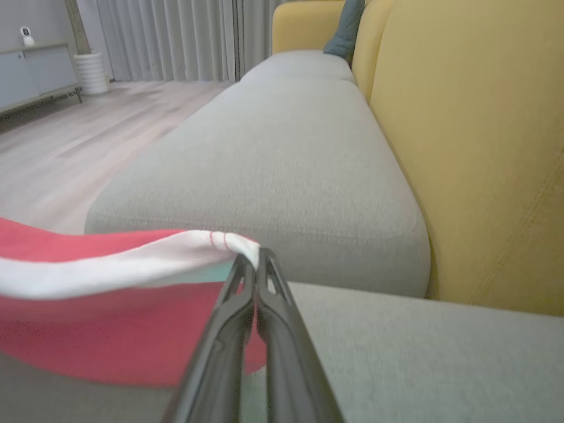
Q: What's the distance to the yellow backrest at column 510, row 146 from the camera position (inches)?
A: Approximately 12.9 in
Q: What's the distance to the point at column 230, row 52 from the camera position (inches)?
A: Approximately 129.7 in
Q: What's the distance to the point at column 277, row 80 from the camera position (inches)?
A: Approximately 47.7 in
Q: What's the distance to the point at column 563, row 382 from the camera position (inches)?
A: Approximately 7.8 in
